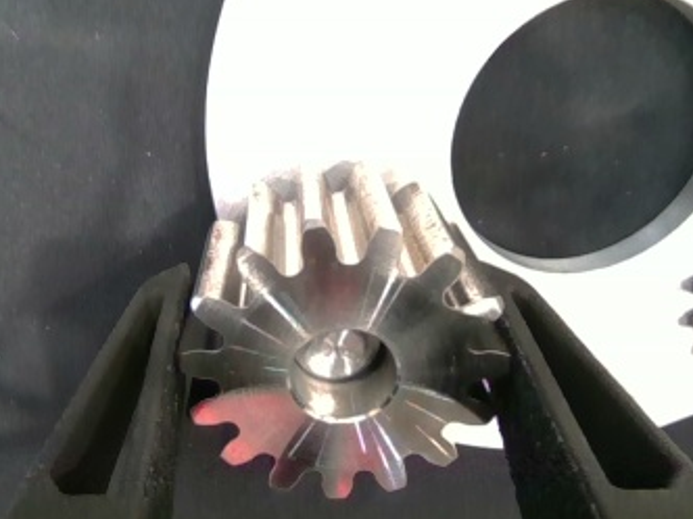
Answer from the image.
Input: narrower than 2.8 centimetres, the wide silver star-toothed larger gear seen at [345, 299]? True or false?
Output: False.
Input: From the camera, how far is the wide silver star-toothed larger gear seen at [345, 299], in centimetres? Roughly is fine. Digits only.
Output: 10
